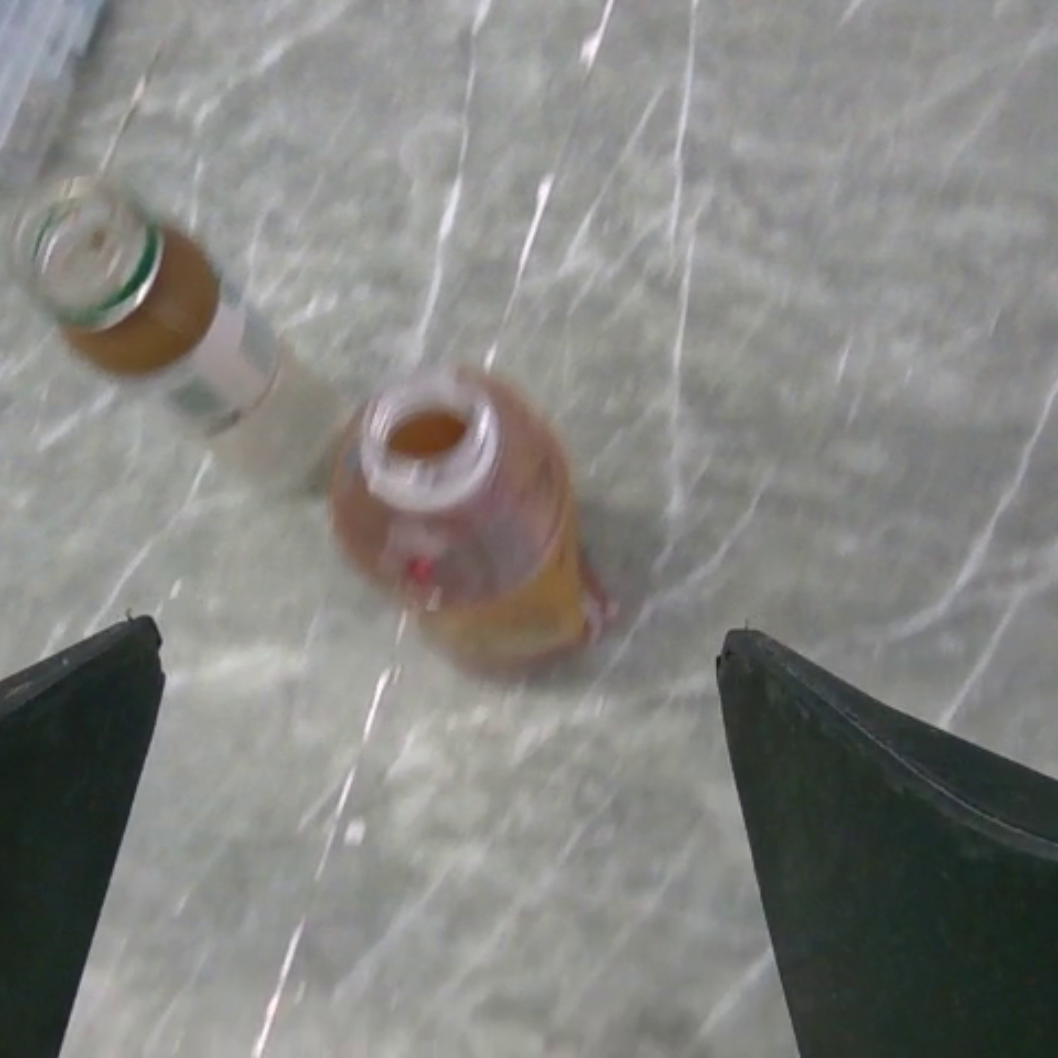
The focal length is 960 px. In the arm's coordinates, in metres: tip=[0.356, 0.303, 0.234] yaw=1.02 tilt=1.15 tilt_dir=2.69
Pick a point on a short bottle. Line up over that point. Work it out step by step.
Short bottle: pixel (164, 329)
Where the gripper would land: (596, 728)
Gap right in the image ≈ -0.107 m
Gap up in the image ≈ 0.108 m
Image right, in the arm's axes = (cos(yaw), sin(yaw)) = (cos(1.02), sin(1.02)) = (0.523, 0.852)
Image up, in the arm's axes = (-sin(yaw), cos(yaw)) = (-0.852, 0.523)
Move = gap right · image right + gap up · image up = -0.107 · (0.523, 0.852) + 0.108 · (-0.852, 0.523) = (-0.148, -0.035) m
Target = tip + move = (0.356, 0.303) + (-0.148, -0.035) = (0.208, 0.268) m
Length of the move = √((-0.148)² + (-0.035)²) = 0.152 m
Lined up before moving (within 0.02 m)? 0.152 ≥ 0.02, so no
